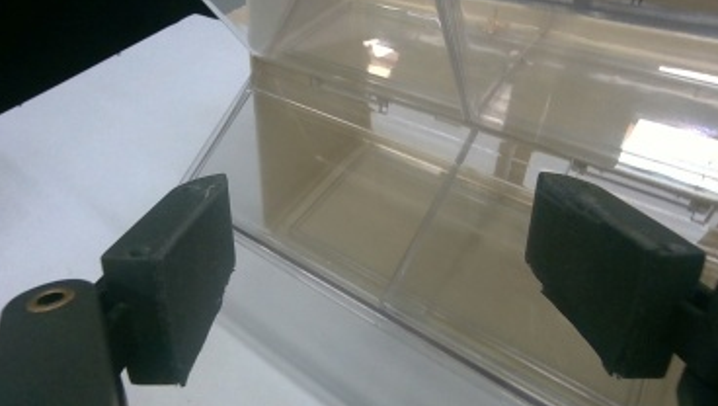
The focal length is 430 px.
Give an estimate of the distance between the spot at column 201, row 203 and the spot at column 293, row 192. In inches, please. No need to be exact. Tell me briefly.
9 inches
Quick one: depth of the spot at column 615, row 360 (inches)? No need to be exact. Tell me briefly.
It's about 3 inches away.
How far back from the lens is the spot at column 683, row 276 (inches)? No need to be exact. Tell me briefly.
Its depth is about 3 inches.
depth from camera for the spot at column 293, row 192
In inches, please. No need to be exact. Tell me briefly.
Looks like 12 inches.
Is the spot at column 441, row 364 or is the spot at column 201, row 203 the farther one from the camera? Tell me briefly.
That would be the spot at column 441, row 364.
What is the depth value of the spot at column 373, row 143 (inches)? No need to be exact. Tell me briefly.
The spot at column 373, row 143 sits about 14 inches away.
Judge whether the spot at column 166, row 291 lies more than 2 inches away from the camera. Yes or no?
yes
